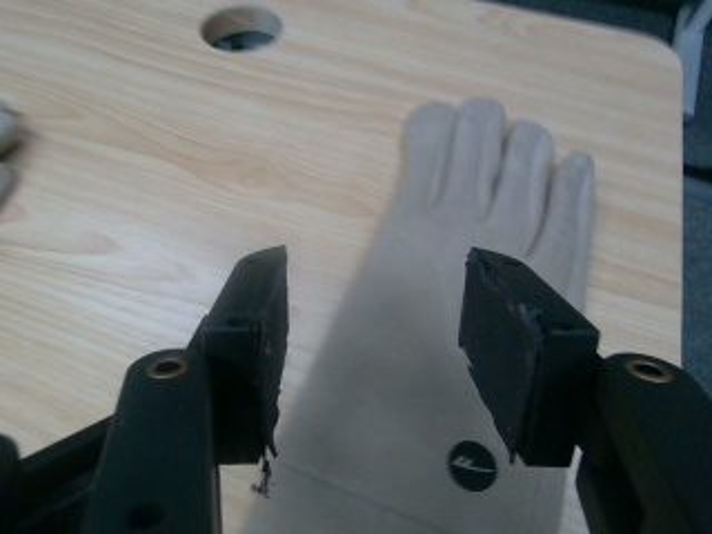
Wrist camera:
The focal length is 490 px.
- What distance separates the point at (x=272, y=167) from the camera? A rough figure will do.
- Around 23 centimeters.
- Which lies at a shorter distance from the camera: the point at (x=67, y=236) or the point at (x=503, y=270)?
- Pretty sure it's the point at (x=503, y=270).
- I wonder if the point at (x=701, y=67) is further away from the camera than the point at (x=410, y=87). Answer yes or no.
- Yes.
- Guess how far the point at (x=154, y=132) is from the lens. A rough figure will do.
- The camera is 24 centimeters from the point at (x=154, y=132).
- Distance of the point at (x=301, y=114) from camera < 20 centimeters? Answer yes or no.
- No.
